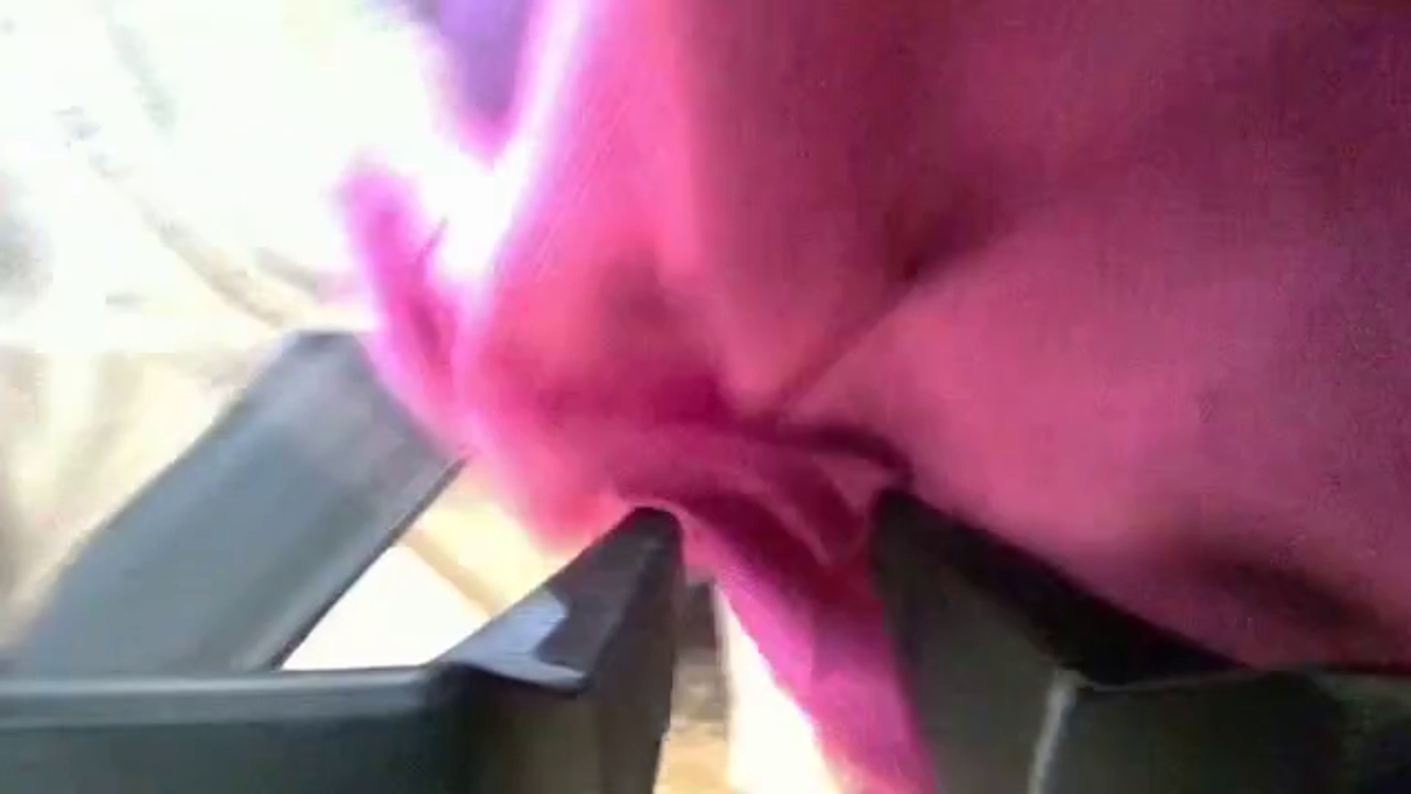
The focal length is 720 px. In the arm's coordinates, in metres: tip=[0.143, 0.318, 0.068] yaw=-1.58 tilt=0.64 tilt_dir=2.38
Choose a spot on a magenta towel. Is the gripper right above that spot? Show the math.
Magenta towel: at (962, 252)
Going straight down, the gripper lands at: (794, 520)
Error right in the image: about 0.012 m
Error up in the image: about 0.040 m
Image right, in the arm's axes = (cos(yaw), sin(yaw)) = (cos(-1.58), sin(-1.58)) = (-0.009, -1.000)
Image up, in the arm's axes = (-sin(yaw), cos(yaw)) = (1.000, -0.009)
Move = error right * image right + error up * image up = 0.012 * (-0.009, -1.000) + 0.040 * (1.000, -0.009) = (0.040, -0.012) m
New position = tip + move = (0.143, 0.318) + (0.040, -0.012) = (0.183, 0.306) m
Length of the move = sqrt(0.040^2 + (-0.012)^2) = 0.042 m
Lined up (within 0.02 m)? 0.042 >= 0.02, so no
